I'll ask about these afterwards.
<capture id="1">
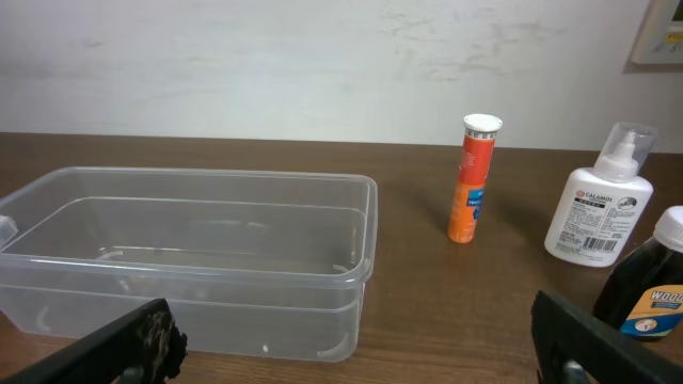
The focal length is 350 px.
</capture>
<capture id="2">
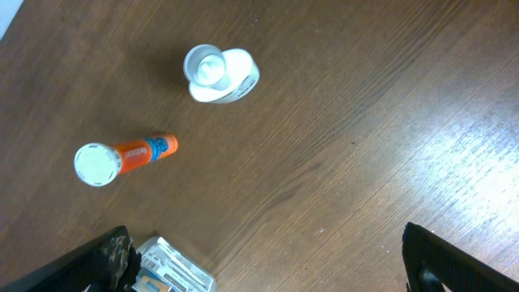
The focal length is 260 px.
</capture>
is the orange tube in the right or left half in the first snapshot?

Right.

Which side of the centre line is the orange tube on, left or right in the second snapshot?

Left.

